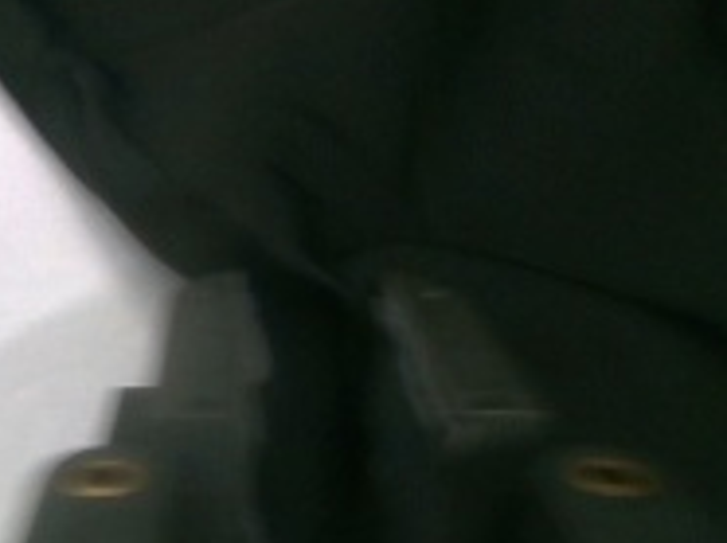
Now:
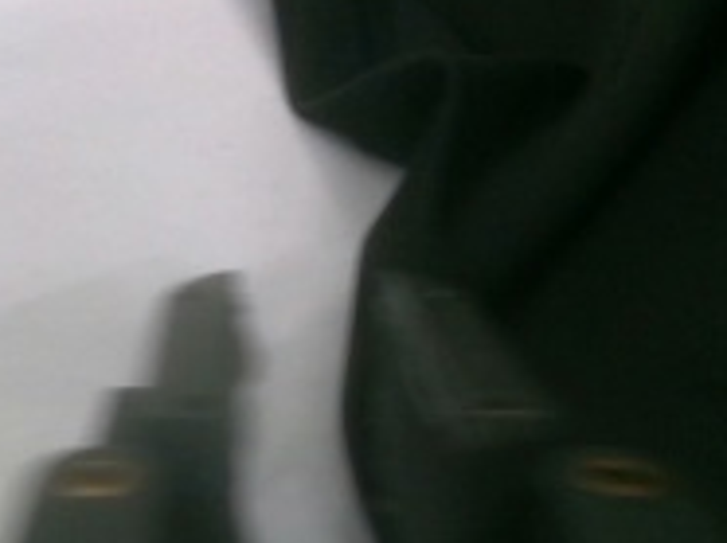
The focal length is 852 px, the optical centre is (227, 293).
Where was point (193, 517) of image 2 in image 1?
on the gripper
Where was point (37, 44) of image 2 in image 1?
out of view
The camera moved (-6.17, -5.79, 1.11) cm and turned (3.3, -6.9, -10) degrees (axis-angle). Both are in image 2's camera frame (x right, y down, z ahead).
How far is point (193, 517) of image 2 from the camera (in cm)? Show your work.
In image 1: it moves with the camera, so can't triangulate
Depth ~ 7.1 cm
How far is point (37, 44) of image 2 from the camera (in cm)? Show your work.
In image 1: out of view, so can't triangulate
Depth ~ 14.4 cm
